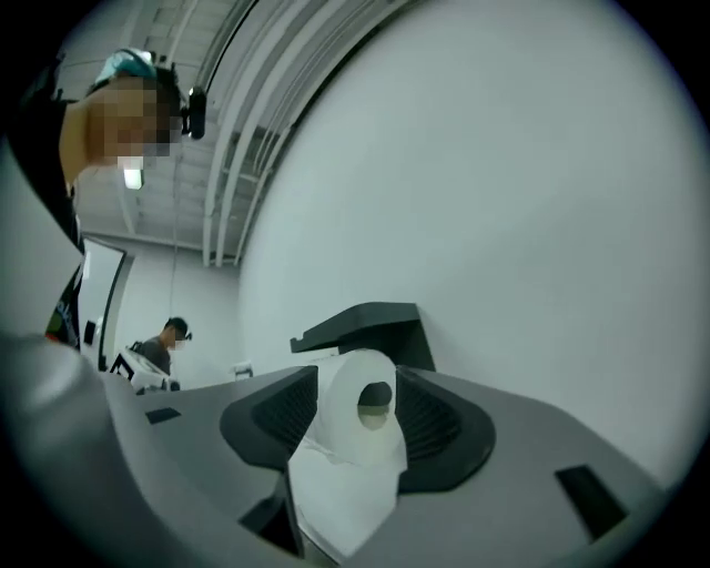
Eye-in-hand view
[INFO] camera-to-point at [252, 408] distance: 5 cm.
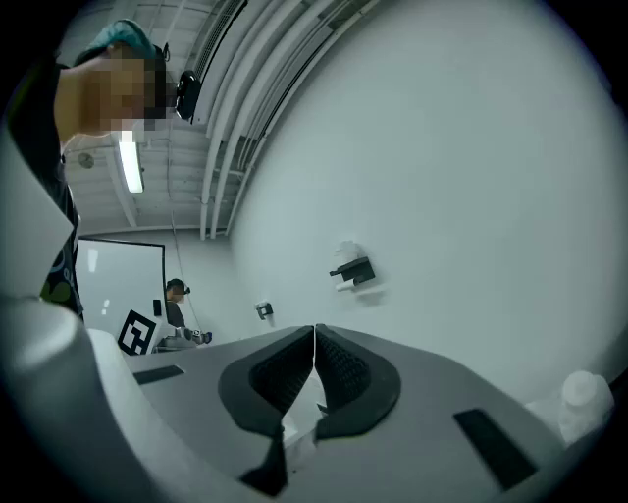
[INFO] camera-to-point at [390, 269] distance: 57 cm.
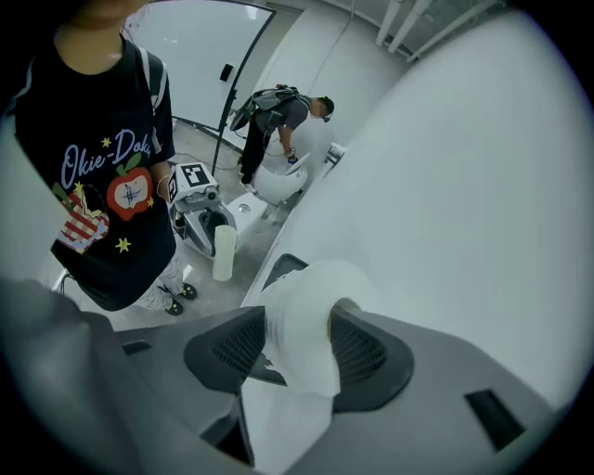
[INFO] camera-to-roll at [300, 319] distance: 8 cm.
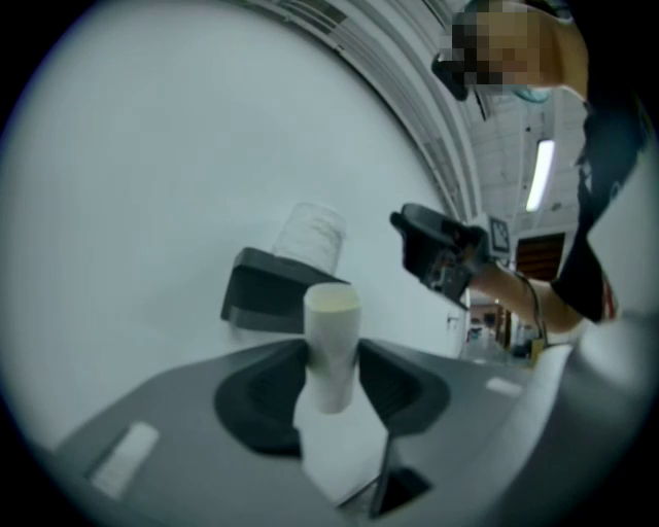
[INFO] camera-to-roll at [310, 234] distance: 20 cm.
